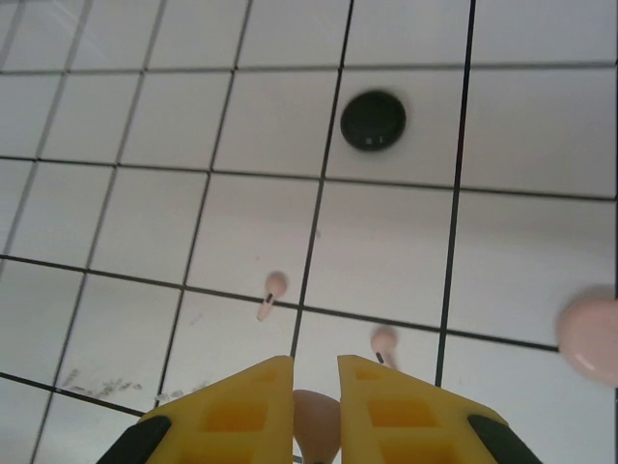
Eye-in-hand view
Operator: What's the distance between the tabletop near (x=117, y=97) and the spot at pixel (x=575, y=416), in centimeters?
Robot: They're about 45.1 cm apart.
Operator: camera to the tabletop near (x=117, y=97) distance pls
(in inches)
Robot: The camera is 14.8 in from the tabletop near (x=117, y=97).
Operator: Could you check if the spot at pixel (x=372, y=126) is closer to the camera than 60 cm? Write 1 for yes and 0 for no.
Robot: 1
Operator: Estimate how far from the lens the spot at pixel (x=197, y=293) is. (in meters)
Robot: Roughly 0.303 m.
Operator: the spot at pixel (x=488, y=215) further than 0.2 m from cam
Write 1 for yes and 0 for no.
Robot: 1
